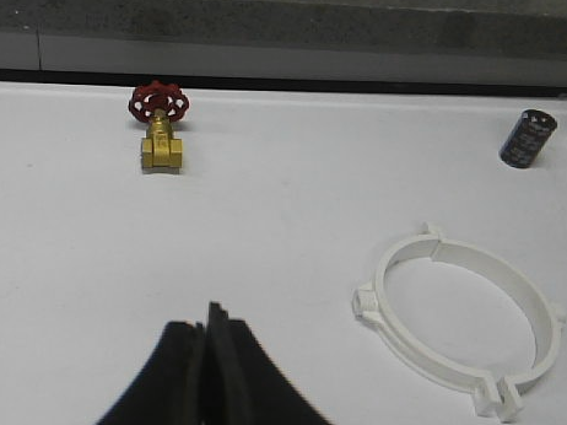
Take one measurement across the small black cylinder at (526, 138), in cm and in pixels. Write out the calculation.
Real span ≈ 2.9 cm
Opposite edges: (513, 129), (541, 148)
Apparent span = √((541 − 513)² + (148 − 129)²) = 34 px
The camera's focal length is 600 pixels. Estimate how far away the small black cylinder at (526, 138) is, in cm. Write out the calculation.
Distance from the camera = focal length × real span ÷ apparent span = 600 × 2.9 ÷ 34 = 51.2 cm
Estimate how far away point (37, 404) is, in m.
0.352
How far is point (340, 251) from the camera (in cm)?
45.9
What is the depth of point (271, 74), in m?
0.595
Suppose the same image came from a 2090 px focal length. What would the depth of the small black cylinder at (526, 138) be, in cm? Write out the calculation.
Distance from the camera = focal length × real span ÷ apparent span = 2090 × 2.9 ÷ 34 = 178.3 cm
